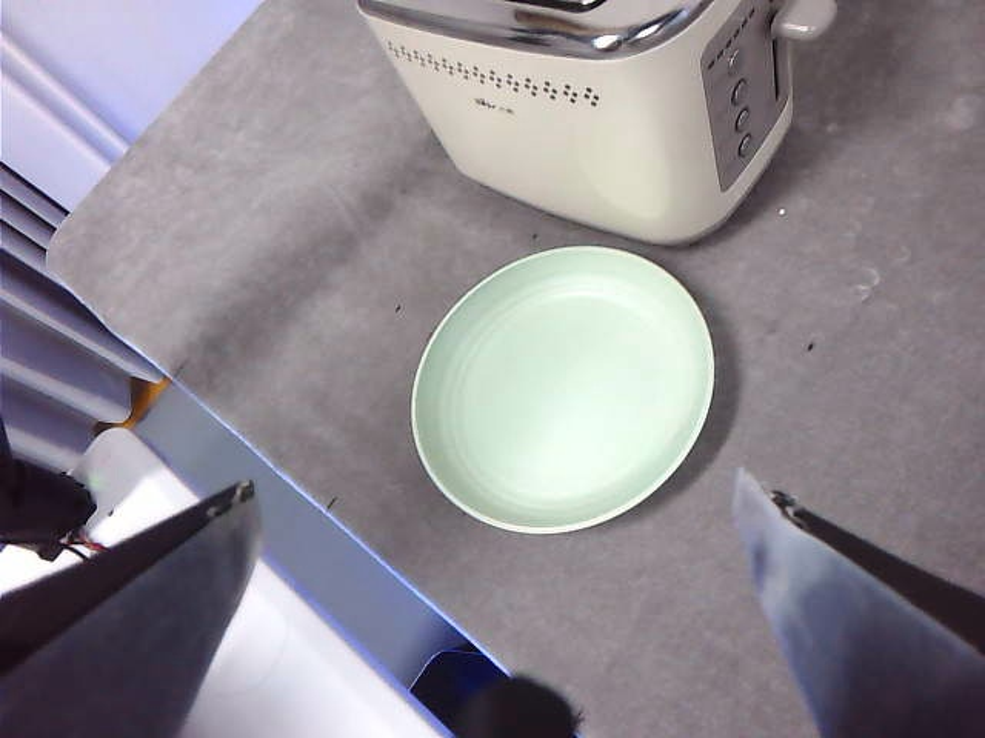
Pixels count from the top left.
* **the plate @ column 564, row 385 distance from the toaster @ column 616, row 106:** 17.5 cm.
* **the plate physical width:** 19.6 cm.
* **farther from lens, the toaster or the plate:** The plate.
